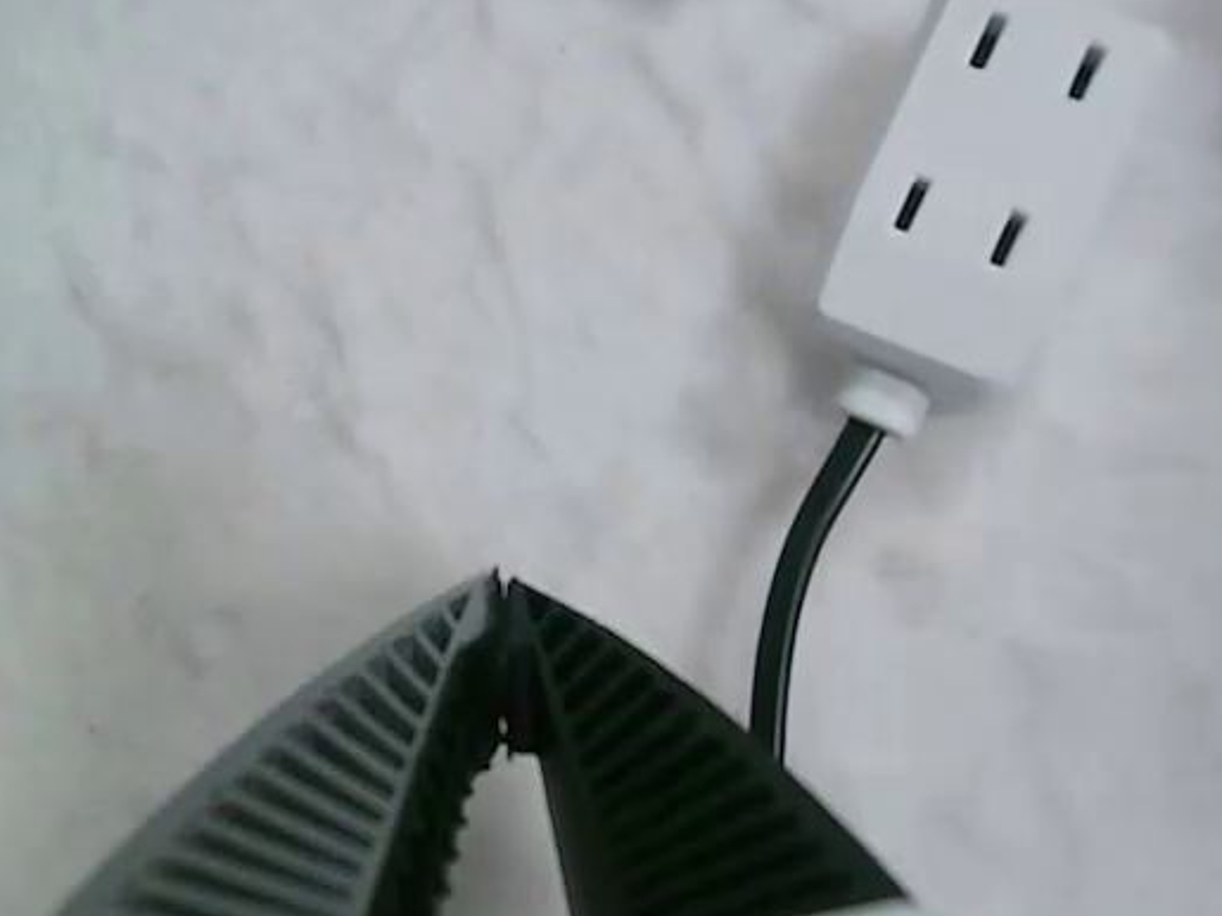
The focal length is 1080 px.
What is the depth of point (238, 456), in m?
0.163
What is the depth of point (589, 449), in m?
0.148
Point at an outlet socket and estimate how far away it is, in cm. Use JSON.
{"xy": [981, 198], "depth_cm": 12.1}
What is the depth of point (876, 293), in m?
0.124
